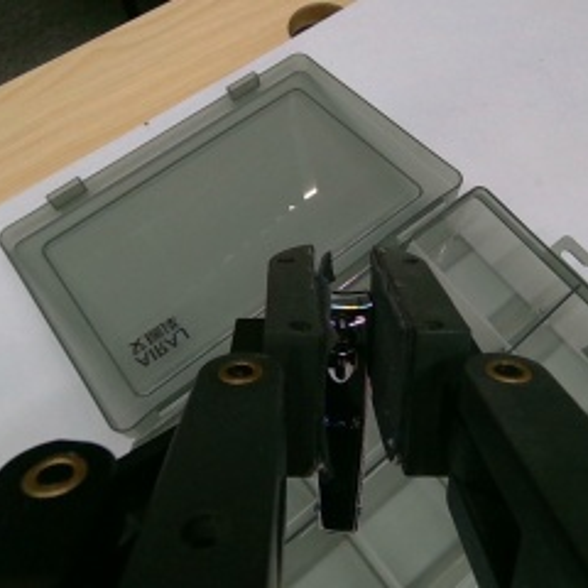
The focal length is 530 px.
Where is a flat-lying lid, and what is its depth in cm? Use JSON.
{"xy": [285, 170], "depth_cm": 28.9}
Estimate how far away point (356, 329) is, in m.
0.099
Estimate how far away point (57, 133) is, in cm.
31.9
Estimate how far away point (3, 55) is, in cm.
108.1
